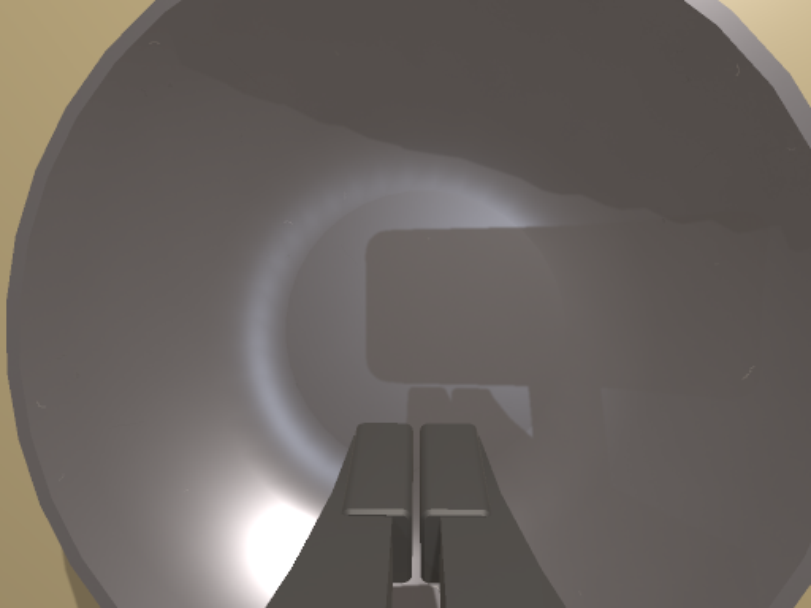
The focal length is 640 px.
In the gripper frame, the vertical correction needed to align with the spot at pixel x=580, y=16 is 7 cm up.
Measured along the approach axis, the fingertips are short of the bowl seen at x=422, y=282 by 5 cm.
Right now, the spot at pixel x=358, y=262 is 6 cm from the gripper tips.
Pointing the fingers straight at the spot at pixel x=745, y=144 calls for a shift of 6 cm right and 5 cm up.
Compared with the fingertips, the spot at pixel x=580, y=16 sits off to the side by 3 cm right.
